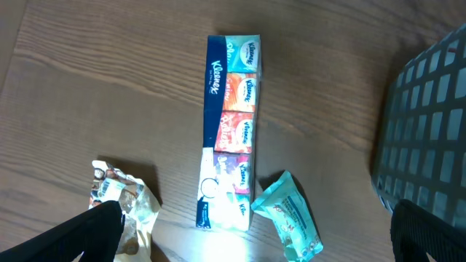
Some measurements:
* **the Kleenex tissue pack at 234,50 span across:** 2.7 inches
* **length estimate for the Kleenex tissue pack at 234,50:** 10.3 inches
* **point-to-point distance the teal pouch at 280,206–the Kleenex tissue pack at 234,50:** 8.7 inches
